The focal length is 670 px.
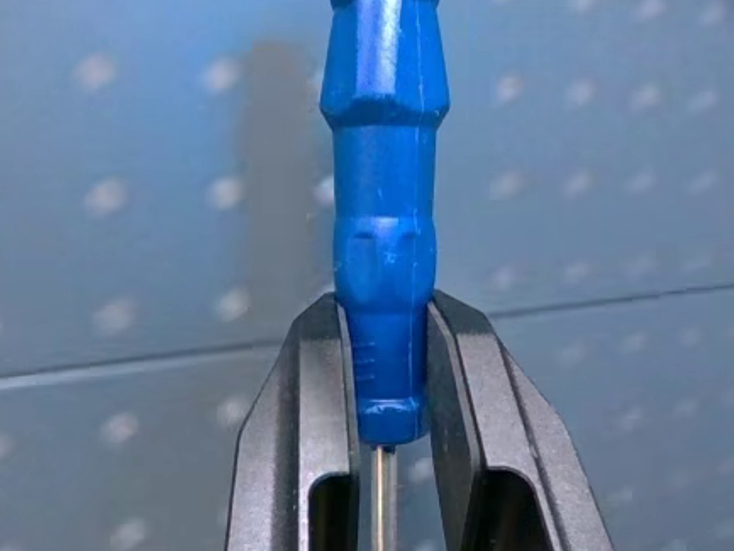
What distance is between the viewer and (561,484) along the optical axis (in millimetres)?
115

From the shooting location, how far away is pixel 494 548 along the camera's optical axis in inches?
4.94

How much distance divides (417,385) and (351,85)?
0.077 m

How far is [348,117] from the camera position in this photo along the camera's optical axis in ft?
0.544

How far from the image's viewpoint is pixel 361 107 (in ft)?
0.534

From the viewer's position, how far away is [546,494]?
11.2 cm

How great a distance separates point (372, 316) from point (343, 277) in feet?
0.042

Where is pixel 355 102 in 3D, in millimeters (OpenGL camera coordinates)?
(-3, 42, -163)

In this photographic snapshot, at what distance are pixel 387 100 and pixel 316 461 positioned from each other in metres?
0.088

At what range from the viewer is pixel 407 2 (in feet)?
0.532

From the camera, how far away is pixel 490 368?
14.2 cm

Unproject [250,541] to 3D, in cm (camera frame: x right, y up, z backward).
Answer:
(-1.8, -4.2, -10.2)

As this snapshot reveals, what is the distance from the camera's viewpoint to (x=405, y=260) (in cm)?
16.5

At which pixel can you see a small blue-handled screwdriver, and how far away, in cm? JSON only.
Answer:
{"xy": [383, 212], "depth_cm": 16.6}
